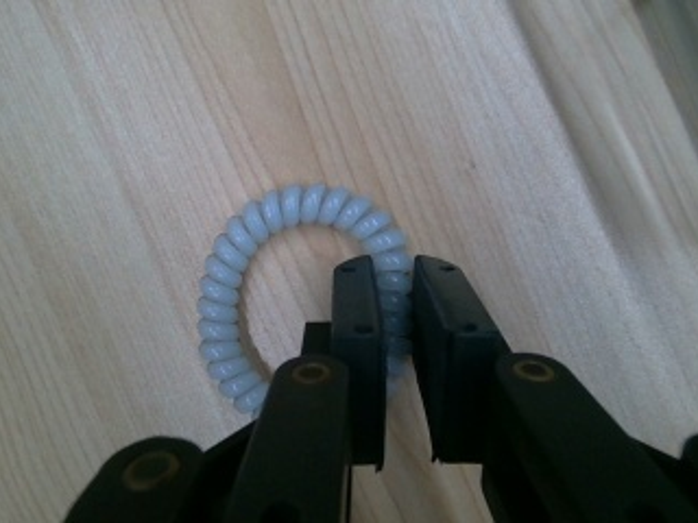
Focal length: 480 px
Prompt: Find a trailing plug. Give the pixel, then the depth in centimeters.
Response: no trailing plug in view

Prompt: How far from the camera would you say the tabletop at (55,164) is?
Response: about 11.1 centimetres

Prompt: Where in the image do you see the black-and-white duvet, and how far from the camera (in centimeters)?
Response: not found

